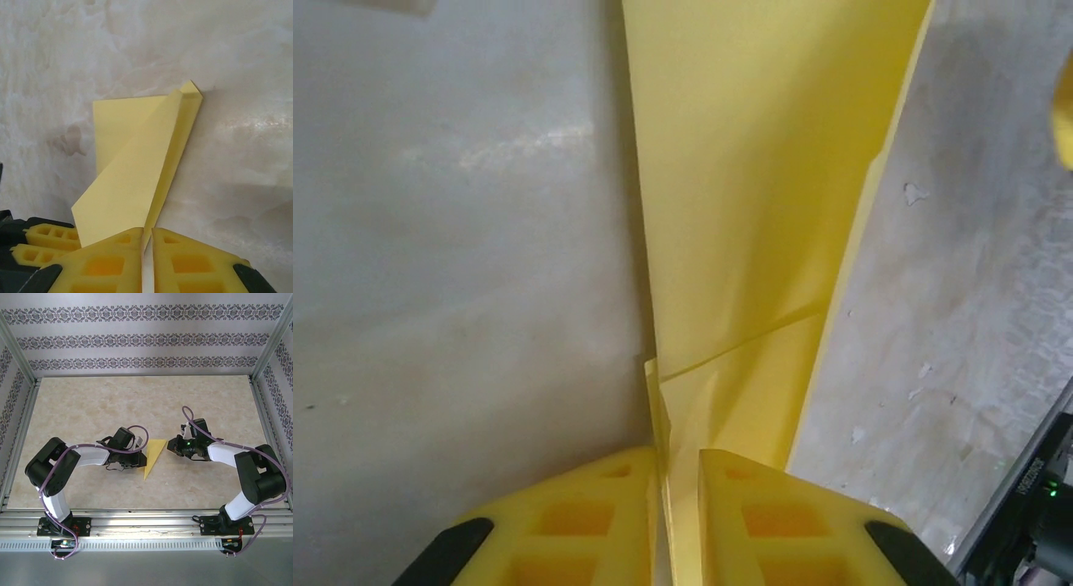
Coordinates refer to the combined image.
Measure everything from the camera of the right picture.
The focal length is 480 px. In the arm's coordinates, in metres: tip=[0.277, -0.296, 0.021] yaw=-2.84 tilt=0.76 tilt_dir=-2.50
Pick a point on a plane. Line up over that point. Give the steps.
Plane: at (756, 183)
Where the gripper would land: (668, 465)
Error right in the image ≈ 0.021 m
Error up in the image ≈ 0.055 m
Image right, in the arm's axes = (cos(yaw), sin(yaw)) = (cos(-2.84), sin(-2.84)) = (-0.955, -0.297)
Image up, in the arm's axes = (-sin(yaw), cos(yaw)) = (0.297, -0.955)
Move = error right × image right + error up × image up = 0.021 × (-0.955, -0.297) + 0.055 × (0.297, -0.955) = (-0.004, -0.059) m
Target = tip + move = (0.277, -0.296) + (-0.004, -0.059) = (0.273, -0.355) m
Distance to move = √((-0.004)² + (-0.059)²) = 0.059 m
Lined up already (within 0.02 m)? 0.059 ≥ 0.02, so no
